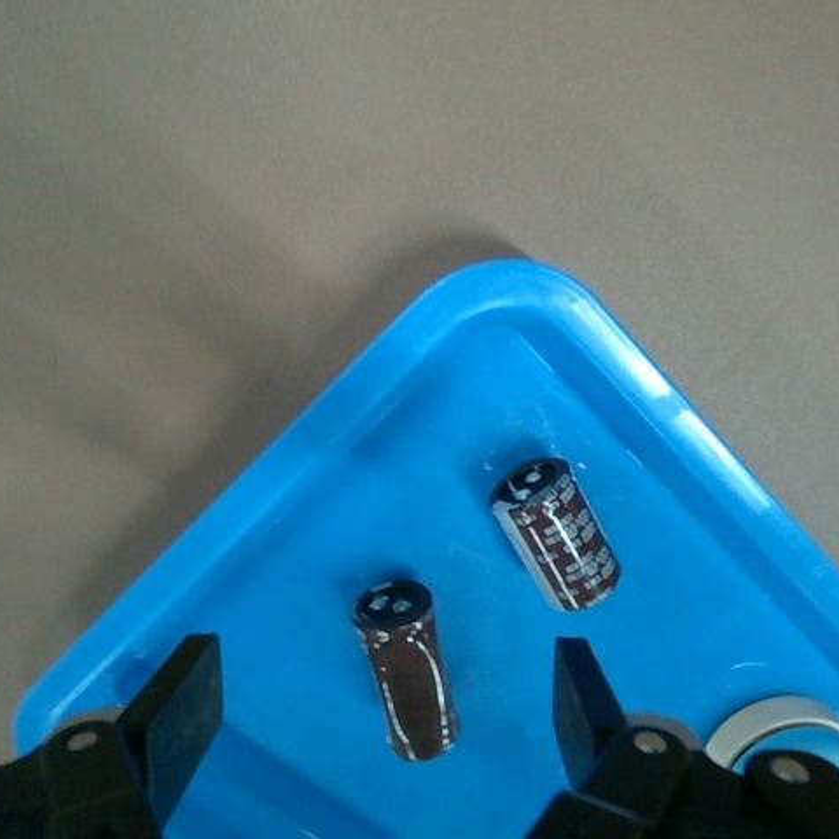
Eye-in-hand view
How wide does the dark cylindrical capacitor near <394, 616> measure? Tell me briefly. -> I'd say 1.0 inches.
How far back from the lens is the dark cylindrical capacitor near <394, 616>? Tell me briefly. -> I'd estimate 9.5 inches.
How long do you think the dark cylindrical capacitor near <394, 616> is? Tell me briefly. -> Approximately 2.7 inches.
